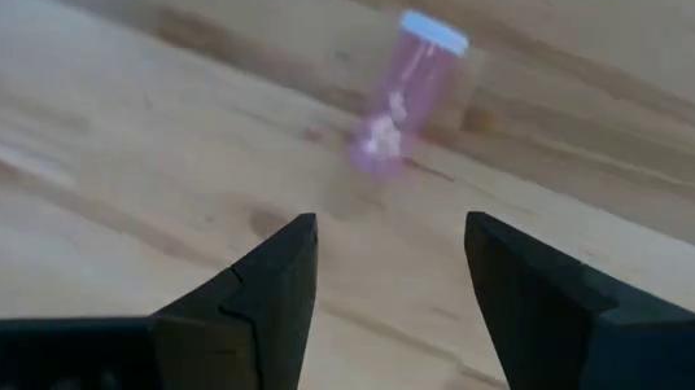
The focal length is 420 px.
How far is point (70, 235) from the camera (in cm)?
21.4
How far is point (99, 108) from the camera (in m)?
0.199
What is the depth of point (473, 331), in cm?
18.9
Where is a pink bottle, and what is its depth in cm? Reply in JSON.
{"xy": [432, 45], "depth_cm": 17.1}
